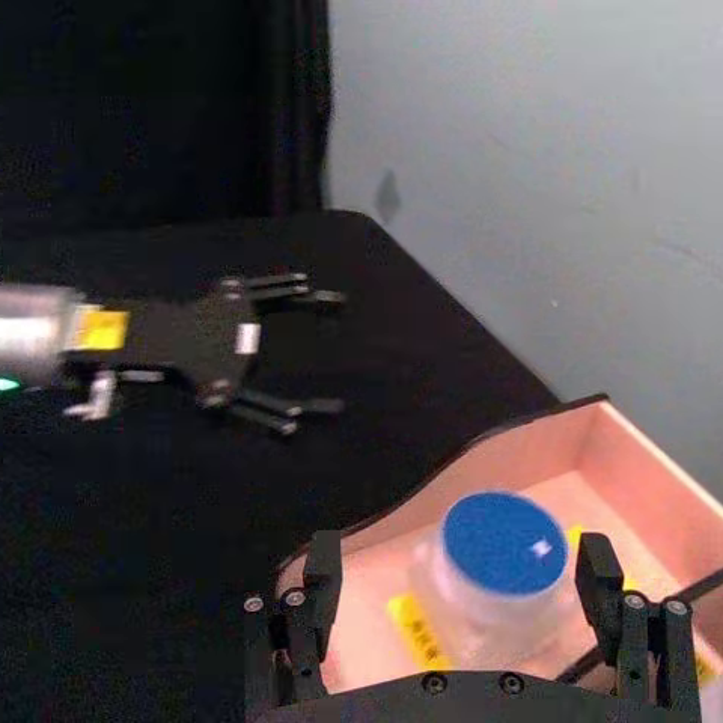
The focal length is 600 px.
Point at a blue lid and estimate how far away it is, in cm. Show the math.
Location: (505, 543)
Opposite edges: (443, 543), (565, 543)
Size in the image = 565 - 443 = 122 px
Actual size: about 5.0 cm
Distance from the camera = focal length * actual size / size in the image = 600 * 5.0 / 122 = 24.6 cm
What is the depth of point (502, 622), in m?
0.233
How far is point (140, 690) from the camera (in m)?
0.308
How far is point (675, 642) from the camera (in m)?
0.125
